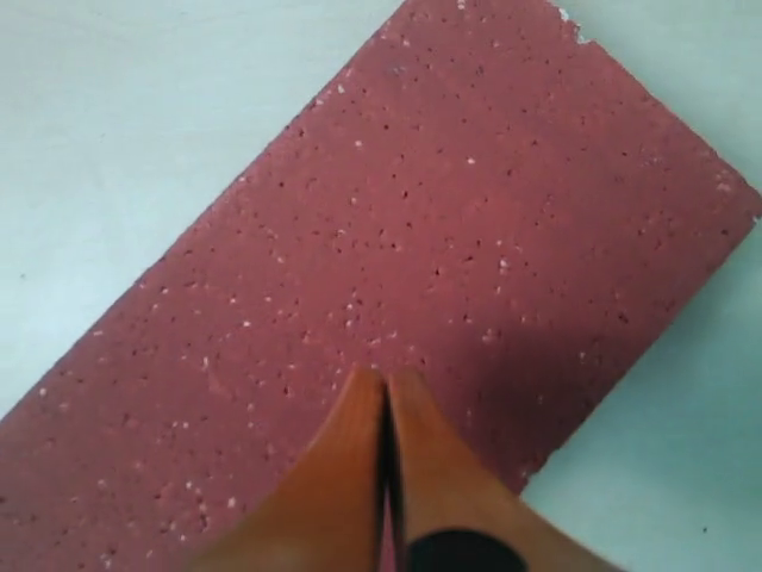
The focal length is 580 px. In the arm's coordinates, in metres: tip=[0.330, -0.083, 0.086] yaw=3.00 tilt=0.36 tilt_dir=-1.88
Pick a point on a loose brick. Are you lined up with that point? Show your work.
Loose brick: pixel (454, 240)
Spot straight below the gripper: (372, 364)
Error right in the picture ≈ 0.026 m
Error up in the picture ≈ 0.038 m
Picture right, in the arm's axes = (cos(yaw), sin(yaw)) = (cos(3.00), sin(3.00)) = (-0.990, 0.141)
Picture up, in the arm's axes = (-sin(yaw), cos(yaw)) = (-0.141, -0.990)
Move = error right * picture right + error up * picture up = 0.026 * (-0.990, 0.141) + 0.038 * (-0.141, -0.990) = (-0.031, -0.034) m
Goal = tip + move = (0.330, -0.083) + (-0.031, -0.034) = (0.299, -0.117) m
Length of the move = sqrt((-0.031)^2 + (-0.034)^2) = 0.046 m
Lined up (within 0.02 m)? 0.046 >= 0.02, so no
